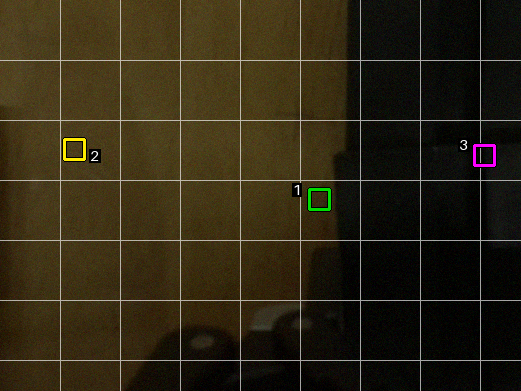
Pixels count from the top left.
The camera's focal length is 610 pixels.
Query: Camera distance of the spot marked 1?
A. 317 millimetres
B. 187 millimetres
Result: B
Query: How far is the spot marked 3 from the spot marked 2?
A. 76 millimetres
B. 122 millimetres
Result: B
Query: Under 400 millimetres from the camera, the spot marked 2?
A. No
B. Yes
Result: B
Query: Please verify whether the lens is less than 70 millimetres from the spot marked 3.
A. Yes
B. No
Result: B
